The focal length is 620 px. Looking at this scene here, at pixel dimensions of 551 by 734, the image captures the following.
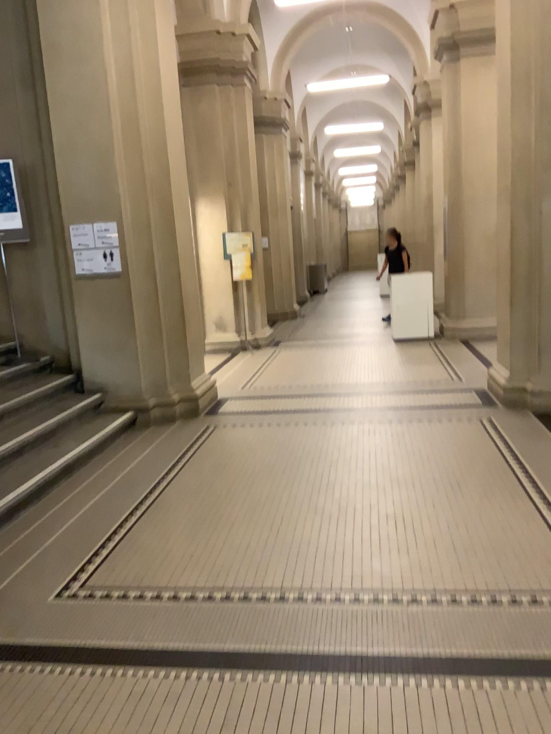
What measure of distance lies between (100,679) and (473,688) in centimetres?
130

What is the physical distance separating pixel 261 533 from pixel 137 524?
0.73 m

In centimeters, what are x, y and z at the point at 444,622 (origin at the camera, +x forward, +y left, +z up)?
(240, -66, -100)

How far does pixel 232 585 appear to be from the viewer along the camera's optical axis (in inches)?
110

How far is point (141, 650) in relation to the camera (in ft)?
7.69

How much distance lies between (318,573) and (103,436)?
2612 mm

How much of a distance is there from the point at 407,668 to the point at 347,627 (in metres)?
0.31

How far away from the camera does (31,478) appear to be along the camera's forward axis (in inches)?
156

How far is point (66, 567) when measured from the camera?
9.96 ft

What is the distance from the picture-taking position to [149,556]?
10.2 ft

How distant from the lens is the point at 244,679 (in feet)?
7.11

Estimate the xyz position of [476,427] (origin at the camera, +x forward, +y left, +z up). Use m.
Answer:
(4.83, -1.57, -0.49)

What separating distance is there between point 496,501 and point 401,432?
1.41m

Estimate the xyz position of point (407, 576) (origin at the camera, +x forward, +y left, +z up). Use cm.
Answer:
(275, -59, -95)

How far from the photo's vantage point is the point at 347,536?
10.4 feet

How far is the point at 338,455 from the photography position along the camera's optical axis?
4.39 metres

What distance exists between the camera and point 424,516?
3336mm
